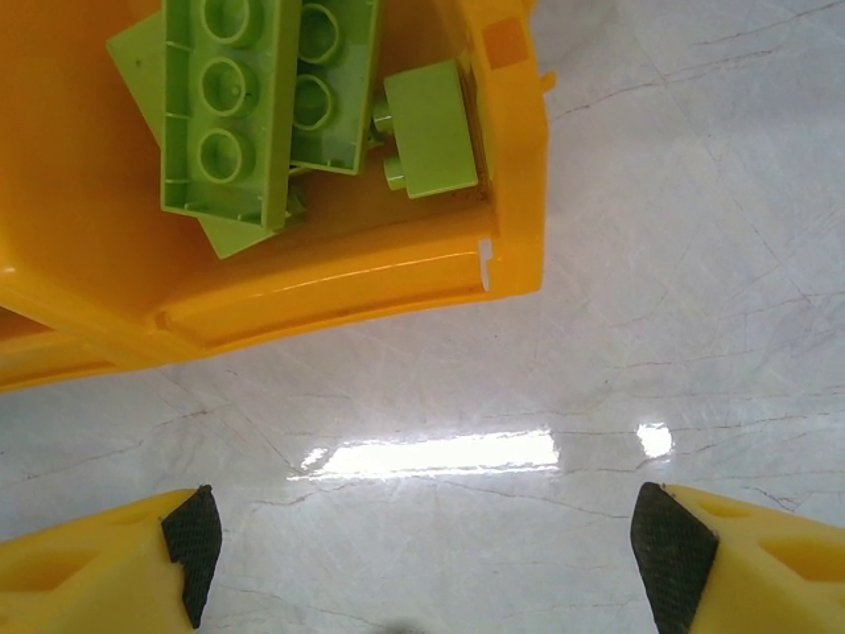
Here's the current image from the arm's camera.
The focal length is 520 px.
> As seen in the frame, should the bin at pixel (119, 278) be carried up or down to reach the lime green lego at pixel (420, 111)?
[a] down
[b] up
b
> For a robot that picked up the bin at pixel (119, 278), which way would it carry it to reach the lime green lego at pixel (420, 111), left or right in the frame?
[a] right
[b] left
a
